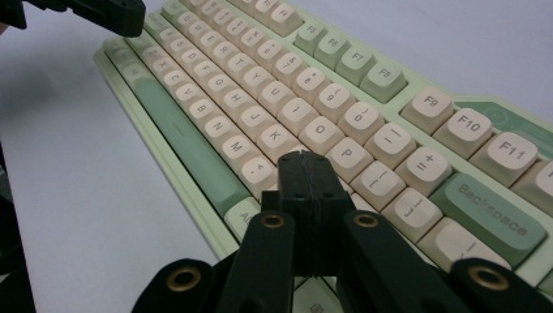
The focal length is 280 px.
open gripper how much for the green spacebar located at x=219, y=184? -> Approximately 1.7 cm.
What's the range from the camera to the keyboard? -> Looks like 17.5 cm.
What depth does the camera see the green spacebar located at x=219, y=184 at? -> Depth: 14.2 cm.
